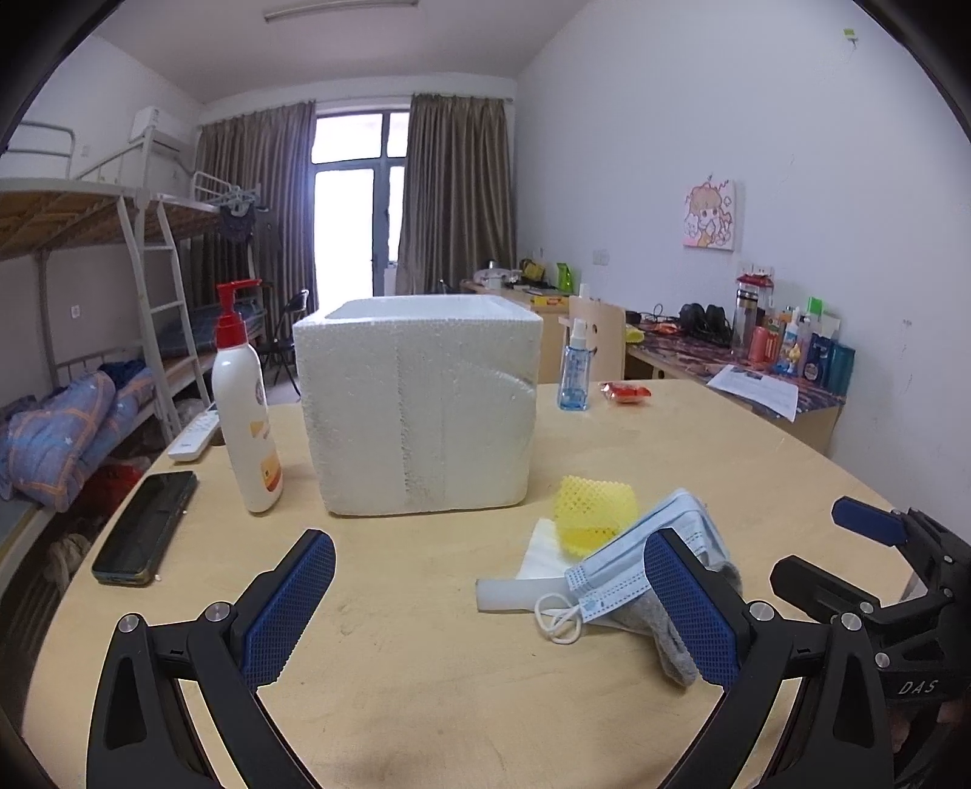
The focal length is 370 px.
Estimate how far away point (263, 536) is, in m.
0.262
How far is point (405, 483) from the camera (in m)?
0.289
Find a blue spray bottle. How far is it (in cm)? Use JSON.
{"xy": [575, 379], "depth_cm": 51.2}
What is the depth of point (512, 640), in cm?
19.8
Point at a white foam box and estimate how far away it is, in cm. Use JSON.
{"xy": [419, 390], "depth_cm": 25.9}
